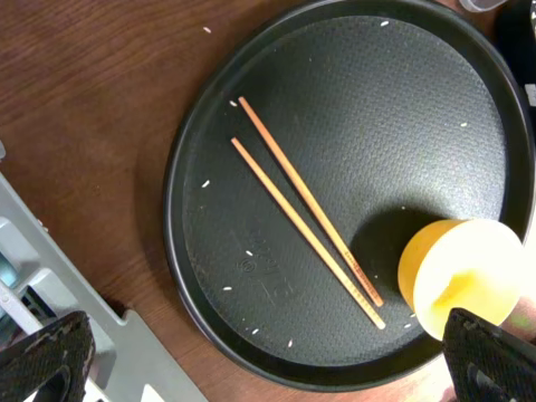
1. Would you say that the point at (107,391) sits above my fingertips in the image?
No.
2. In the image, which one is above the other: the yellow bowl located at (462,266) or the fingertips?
In the image, the yellow bowl located at (462,266) is above the fingertips.
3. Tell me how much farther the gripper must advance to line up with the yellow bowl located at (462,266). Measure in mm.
Around 238 mm forward.
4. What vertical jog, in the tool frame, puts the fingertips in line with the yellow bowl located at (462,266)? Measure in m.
Shift 0.154 m down.
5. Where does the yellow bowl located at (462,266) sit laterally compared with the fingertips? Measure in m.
0.200 m to the right or so.
